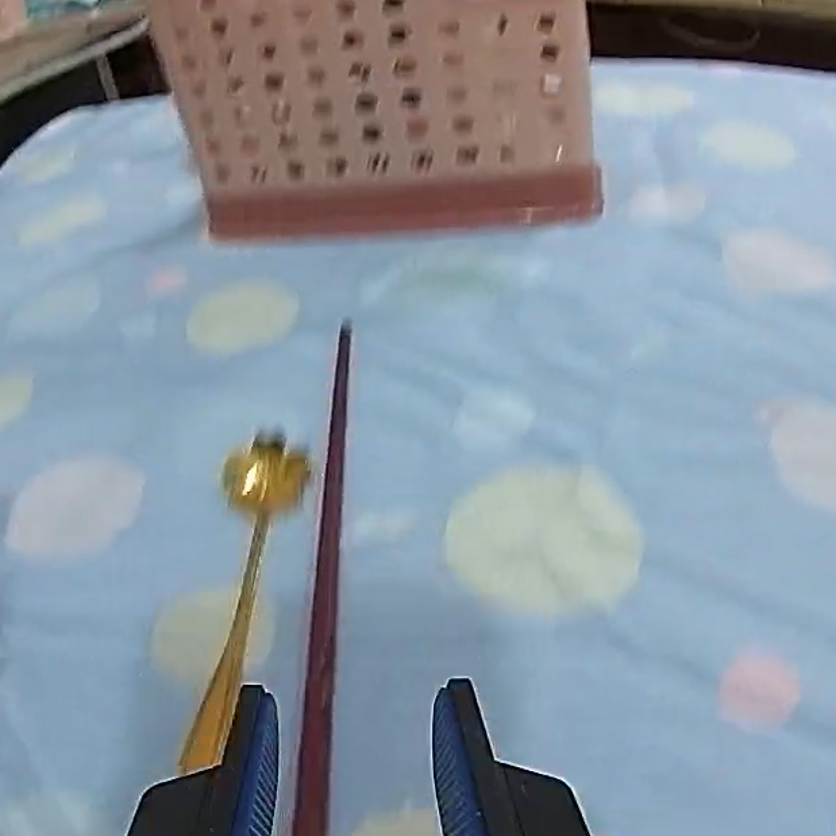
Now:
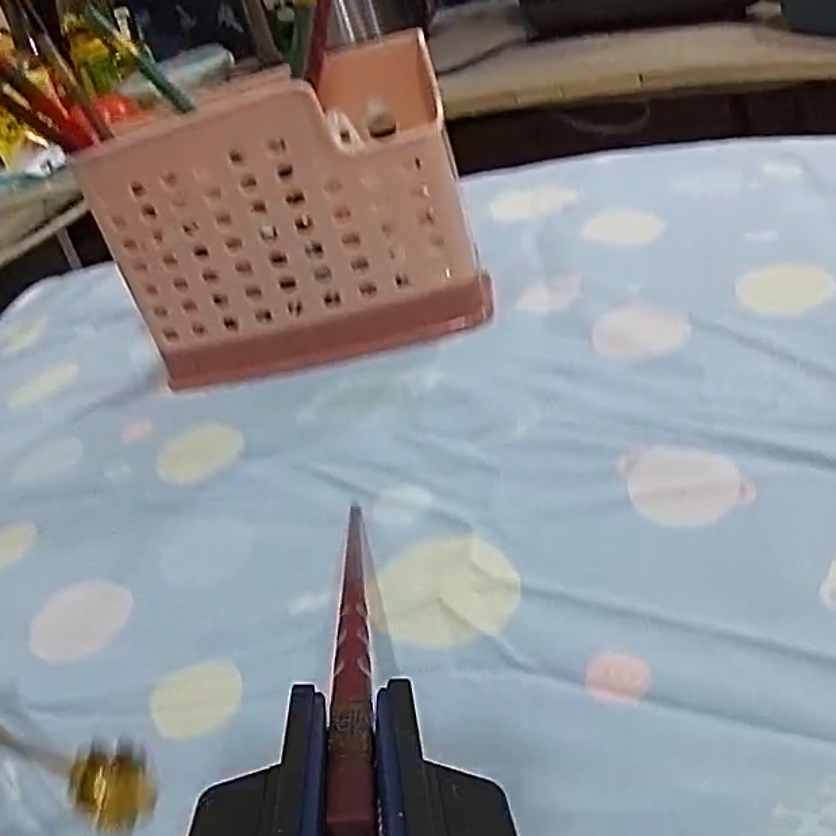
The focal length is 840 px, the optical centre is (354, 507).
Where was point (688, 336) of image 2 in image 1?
[834, 280]
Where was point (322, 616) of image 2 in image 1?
[388, 546]
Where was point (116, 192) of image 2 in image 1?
[183, 1]
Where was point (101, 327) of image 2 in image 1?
[138, 164]
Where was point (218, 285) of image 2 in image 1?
[288, 124]
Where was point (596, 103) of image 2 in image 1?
[707, 14]
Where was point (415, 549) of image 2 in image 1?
[510, 477]
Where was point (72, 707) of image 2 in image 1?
[53, 619]
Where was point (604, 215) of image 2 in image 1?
[727, 128]
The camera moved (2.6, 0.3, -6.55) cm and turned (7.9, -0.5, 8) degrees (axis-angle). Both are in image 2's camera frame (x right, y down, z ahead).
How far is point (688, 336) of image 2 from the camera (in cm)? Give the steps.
Match in image 1: (834, 280)
Lens distortion: too large to triangulate
Estimated depth ≈ 35.5 cm
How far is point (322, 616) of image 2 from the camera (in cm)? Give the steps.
Match in image 1: (388, 546)
Lens distortion: small
With the camera's turn undone = (388, 546) rotated by (-7.9, 0.5, -8) degrees = (409, 657)
Disparity in x = 409 - 322 = 87 px
Pixels from centre = 409 - 354 = 55 px
Depth = (focal length × move right - pixels from centre × move ahead) / disparity = (840 × 2.6 - 55 × (-6.55)) / 87 = (2184 - (-360.25)) / 87 = 2544.25 / 87 = 29.2 cm
